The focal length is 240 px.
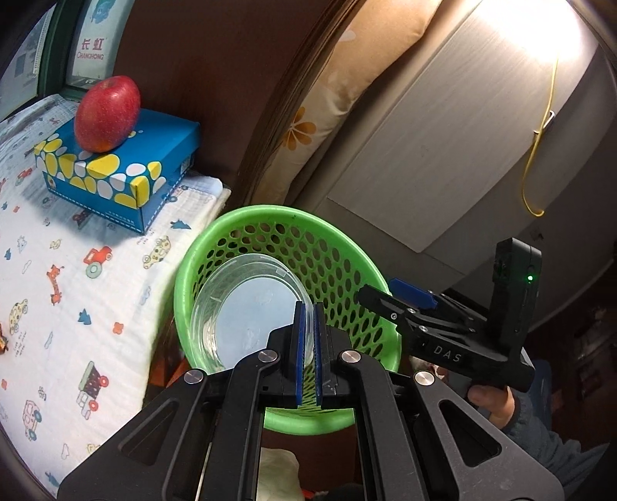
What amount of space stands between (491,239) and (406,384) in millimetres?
869

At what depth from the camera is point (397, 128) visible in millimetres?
467

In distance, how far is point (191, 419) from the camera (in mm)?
47

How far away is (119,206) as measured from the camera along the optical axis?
199 mm

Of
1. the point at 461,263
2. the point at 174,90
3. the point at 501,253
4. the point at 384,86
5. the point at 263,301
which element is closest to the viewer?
the point at 263,301

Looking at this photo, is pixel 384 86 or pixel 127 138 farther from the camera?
pixel 384 86

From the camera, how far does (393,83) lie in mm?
452

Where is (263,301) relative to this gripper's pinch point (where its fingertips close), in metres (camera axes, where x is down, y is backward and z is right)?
(-0.002, -0.015, -0.029)

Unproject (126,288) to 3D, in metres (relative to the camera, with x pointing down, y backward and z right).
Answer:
(0.041, -0.192, -0.193)

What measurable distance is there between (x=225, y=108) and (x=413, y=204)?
0.520 metres

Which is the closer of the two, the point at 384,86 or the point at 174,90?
the point at 174,90

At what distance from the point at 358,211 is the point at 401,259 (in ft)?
0.801

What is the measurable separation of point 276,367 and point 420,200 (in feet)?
2.029

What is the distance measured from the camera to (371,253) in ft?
2.469

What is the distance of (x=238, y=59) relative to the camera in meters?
0.218

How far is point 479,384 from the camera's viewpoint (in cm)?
12.3

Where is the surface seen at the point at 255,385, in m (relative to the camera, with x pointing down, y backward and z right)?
(0.042, -0.064, -0.017)

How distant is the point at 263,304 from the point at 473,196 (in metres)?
0.651

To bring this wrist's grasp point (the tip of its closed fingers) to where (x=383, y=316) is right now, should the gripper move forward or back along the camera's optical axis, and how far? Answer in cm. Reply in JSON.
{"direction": "forward", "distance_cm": 4.5}

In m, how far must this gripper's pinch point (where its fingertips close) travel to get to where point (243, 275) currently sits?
0.052

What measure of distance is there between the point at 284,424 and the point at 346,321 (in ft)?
0.716

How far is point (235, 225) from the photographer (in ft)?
0.878

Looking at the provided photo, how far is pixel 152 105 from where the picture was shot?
0.254 metres

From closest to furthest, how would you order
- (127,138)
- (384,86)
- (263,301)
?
(263,301) → (127,138) → (384,86)

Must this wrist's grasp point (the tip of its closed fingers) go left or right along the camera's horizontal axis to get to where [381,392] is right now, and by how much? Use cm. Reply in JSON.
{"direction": "right", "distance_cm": 2.2}

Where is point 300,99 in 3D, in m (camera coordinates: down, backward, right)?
(-0.390, -0.533, -0.025)
